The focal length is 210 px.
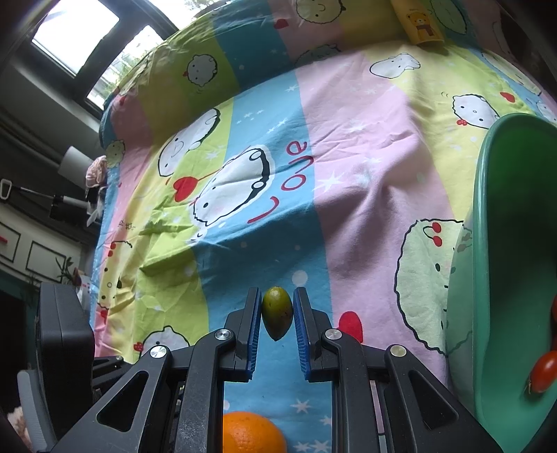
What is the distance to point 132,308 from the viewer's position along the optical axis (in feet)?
0.82

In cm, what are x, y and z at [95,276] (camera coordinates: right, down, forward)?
(-39.6, 8.3, 34.0)

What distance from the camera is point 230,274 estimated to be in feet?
0.58

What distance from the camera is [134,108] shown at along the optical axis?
371 millimetres

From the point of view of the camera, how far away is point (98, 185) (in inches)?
20.23

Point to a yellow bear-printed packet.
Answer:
(421,21)

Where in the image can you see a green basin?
(504,244)

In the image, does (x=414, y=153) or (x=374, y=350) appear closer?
(x=374, y=350)

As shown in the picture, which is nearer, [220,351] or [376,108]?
[220,351]

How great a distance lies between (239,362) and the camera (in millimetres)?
67

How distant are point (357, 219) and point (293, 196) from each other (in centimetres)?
5.4

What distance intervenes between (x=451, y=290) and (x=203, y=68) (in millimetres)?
508

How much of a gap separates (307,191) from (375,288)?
8.5 centimetres

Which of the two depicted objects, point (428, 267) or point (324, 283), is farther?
point (324, 283)

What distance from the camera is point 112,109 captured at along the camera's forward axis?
0.37 metres

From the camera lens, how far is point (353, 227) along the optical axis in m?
0.13

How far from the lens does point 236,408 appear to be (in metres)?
0.14

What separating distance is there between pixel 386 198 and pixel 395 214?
0.50 inches

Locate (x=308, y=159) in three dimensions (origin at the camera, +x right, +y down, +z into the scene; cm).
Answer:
(3.1, -7.4, 19.1)
